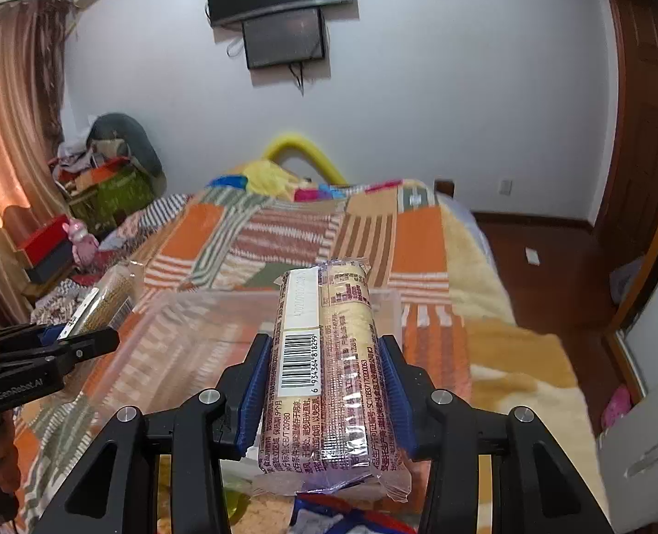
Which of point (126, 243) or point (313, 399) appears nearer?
point (313, 399)

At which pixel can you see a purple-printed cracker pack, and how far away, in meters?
[326,383], 0.093 meters

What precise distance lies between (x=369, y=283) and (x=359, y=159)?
1.193 m

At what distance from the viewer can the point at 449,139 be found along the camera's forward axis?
1350 millimetres

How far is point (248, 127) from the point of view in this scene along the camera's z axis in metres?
1.402

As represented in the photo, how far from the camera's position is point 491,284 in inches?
16.61

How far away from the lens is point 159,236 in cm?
65.5

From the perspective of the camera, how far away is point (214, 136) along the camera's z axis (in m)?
1.437

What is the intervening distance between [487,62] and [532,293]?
47.47 inches

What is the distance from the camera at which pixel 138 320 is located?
1.294 ft

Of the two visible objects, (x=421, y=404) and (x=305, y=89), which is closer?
(x=421, y=404)

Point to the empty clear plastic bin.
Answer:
(183, 337)

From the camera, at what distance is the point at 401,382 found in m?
0.085

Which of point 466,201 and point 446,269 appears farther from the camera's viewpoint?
point 466,201

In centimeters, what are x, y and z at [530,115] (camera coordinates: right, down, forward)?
(116.3, -88.1, 115.9)

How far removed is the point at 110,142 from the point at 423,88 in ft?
6.003

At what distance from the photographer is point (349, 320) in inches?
4.59

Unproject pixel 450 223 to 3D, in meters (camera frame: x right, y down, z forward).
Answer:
(0.240, -0.087, 0.525)
